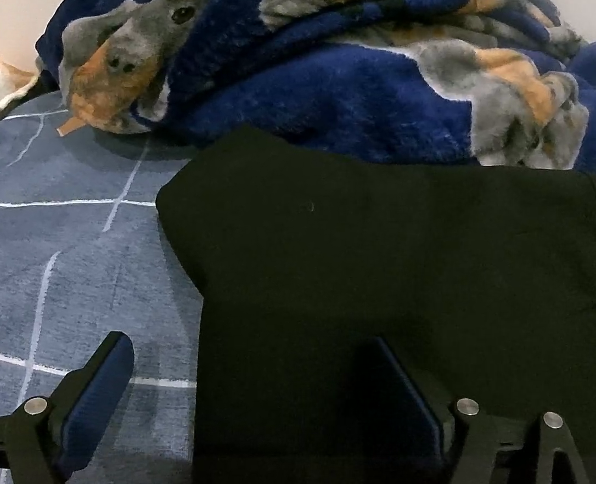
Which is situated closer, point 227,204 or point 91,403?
point 91,403

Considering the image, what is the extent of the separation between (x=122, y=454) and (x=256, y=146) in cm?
15.0

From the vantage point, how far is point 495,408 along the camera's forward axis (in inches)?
4.03

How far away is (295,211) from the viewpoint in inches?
5.57

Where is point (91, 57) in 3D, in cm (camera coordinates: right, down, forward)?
(-12.3, -11.6, 15.6)

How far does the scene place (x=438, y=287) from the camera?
0.134 meters

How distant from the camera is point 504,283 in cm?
13.8

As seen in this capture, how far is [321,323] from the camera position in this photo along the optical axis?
4.65 inches

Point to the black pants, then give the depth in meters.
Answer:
[385,268], 0.134 meters

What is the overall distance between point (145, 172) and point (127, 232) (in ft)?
0.225

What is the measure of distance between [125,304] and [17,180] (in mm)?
161

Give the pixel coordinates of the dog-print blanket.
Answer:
(358, 54)

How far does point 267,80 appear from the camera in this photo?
0.173 metres

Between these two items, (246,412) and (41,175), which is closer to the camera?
(246,412)

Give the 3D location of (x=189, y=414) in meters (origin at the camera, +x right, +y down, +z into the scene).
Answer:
(-0.038, 0.063, 0.107)

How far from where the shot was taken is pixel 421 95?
180 mm

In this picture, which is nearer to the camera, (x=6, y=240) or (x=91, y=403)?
(x=91, y=403)

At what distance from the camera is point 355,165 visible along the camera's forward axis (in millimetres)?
165
